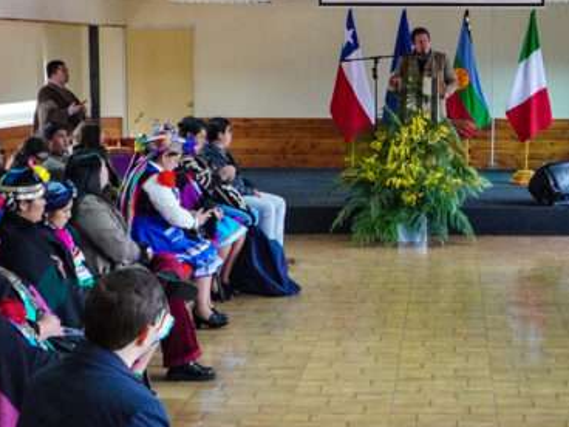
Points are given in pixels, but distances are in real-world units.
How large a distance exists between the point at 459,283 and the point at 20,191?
174 inches

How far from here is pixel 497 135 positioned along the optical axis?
1467 centimetres

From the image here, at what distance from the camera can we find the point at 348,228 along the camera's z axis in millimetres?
11359

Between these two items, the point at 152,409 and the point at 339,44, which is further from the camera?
the point at 339,44

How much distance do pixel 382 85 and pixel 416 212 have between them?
183 inches

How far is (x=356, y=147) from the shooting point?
10.8m

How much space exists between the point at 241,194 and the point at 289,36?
22.4ft

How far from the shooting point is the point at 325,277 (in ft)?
29.9

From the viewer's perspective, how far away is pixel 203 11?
15173 millimetres

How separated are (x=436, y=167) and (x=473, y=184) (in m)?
0.46

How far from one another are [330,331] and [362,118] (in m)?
5.06

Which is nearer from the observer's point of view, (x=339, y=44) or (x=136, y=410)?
(x=136, y=410)

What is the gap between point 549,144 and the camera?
48.0 ft

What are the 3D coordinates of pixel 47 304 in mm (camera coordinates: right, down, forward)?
(-959, 366, 5207)

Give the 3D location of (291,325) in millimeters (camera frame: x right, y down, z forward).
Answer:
(48, 681, 7591)

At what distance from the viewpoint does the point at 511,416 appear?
5.57 m

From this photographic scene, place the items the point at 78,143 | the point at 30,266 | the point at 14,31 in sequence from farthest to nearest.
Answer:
the point at 14,31 → the point at 78,143 → the point at 30,266

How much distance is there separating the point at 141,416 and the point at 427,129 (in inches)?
302

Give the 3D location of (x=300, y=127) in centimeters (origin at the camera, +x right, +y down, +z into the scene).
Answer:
(20, -105, 1508)

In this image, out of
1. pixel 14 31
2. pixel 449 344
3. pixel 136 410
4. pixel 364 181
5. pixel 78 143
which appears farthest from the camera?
pixel 14 31

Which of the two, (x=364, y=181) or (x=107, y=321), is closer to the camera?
(x=107, y=321)

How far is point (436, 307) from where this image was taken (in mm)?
8006

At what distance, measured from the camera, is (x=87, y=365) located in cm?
270
